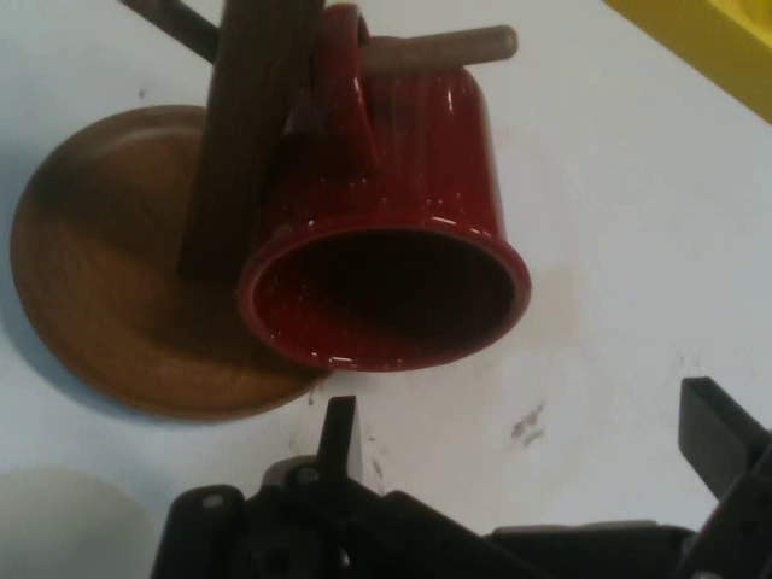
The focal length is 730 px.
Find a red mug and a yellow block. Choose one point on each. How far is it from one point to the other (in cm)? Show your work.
Red mug: pixel (384, 265), depth ≈ 30.4 cm
Yellow block: pixel (721, 36), depth ≈ 74.9 cm
Gap across the image ≈ 42.1 cm
Depth gap = 74.9 - 30.4 = 44.5 cm
Total distance = sqrt(gap across the image^2 + depth gap^2) = sqrt(42.1^2 + 44.5^2) = 61.3 cm
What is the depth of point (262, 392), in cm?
29.6
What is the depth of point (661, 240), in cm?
42.5
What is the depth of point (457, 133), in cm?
23.9
